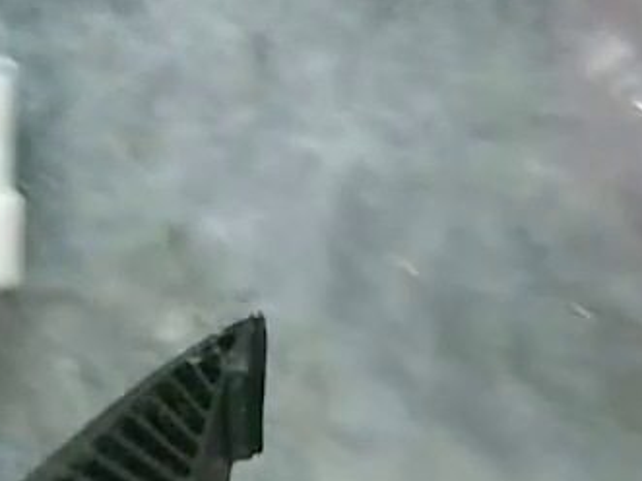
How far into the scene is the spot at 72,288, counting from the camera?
approximately 17.5 centimetres
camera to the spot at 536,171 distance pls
approximately 17.1 centimetres
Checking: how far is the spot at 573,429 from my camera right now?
approximately 17.7 centimetres
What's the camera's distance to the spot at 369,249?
approximately 17.3 centimetres
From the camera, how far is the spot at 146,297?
approximately 17.5 centimetres
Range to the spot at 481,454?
approximately 17.8 centimetres
